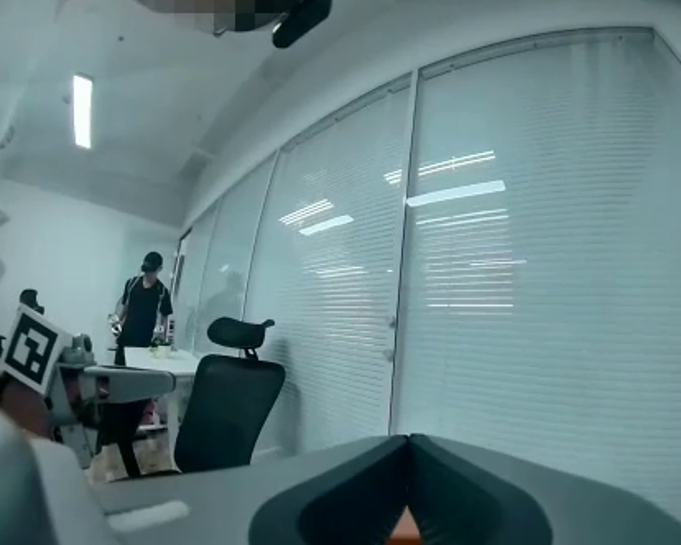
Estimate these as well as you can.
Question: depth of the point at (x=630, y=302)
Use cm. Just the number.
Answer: 29.5

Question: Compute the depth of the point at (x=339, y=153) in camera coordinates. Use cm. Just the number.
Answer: 117.9

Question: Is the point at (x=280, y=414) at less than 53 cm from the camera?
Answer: No

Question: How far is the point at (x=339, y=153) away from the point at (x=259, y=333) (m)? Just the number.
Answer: 0.888

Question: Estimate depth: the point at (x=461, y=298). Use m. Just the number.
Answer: 0.603

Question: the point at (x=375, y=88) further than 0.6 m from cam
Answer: Yes

